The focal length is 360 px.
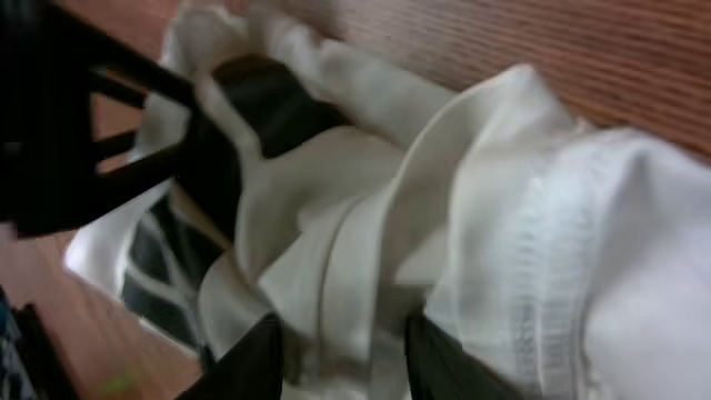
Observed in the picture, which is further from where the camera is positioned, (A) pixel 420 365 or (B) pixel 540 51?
(B) pixel 540 51

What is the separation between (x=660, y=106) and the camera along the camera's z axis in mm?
95

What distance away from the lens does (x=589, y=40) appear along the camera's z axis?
10.4cm

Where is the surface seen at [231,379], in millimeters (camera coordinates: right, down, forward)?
(-20, 30, 60)

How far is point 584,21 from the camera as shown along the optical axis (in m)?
0.104

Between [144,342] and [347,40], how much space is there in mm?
254

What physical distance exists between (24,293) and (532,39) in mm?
559

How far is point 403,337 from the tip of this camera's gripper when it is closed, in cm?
1.4

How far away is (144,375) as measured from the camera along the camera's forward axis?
0.869 feet

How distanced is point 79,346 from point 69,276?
66 millimetres

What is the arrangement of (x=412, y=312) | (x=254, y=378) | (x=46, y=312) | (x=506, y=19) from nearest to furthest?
(x=254, y=378) < (x=412, y=312) < (x=506, y=19) < (x=46, y=312)

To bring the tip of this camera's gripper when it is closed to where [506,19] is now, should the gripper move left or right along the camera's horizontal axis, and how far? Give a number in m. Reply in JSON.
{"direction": "right", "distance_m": 0.050}

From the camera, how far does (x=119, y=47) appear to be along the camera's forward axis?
113 millimetres

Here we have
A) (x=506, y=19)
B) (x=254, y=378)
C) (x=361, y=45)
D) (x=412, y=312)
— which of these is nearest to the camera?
(x=254, y=378)

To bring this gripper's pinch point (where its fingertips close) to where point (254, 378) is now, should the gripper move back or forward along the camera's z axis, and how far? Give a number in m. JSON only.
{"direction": "back", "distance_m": 0.028}

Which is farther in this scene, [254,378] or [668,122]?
[668,122]

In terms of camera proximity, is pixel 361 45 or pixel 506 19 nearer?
pixel 506 19

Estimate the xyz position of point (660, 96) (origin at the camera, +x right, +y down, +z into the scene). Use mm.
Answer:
(82, -27, 95)

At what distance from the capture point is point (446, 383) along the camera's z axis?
0.205 feet

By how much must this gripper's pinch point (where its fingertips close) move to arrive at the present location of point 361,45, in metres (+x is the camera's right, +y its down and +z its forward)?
(0.004, -0.097, 0.051)

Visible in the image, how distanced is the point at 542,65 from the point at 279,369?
4.56 inches

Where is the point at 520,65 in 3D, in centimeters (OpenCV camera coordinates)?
(5.3, -4.2, 11.3)

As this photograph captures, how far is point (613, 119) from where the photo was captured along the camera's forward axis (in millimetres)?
101

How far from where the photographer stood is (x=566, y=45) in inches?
4.20

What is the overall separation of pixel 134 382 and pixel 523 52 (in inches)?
13.08

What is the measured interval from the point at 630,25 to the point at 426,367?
0.105 metres

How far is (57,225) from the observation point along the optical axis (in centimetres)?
10.3
